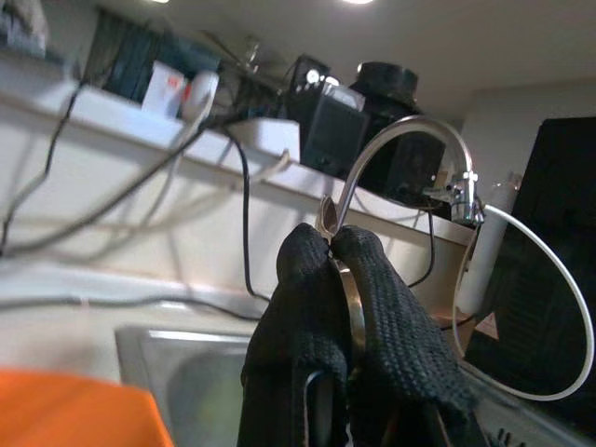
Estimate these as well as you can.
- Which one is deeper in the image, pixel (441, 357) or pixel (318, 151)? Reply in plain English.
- Between pixel (318, 151) and pixel (441, 357), the greater distance from the camera belongs to pixel (318, 151).
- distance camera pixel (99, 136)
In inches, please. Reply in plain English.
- The camera depth at pixel (99, 136) is 17.0 inches.
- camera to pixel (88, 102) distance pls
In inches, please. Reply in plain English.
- Pixel (88, 102) lies at roughly 15.7 inches from the camera.
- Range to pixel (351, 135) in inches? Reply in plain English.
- From the viewpoint of this photo, pixel (351, 135) is 27.8 inches away.
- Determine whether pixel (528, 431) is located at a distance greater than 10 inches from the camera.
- Yes.
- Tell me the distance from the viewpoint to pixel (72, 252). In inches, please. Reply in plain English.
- The z-distance from the camera to pixel (72, 252) is 17.7 inches.
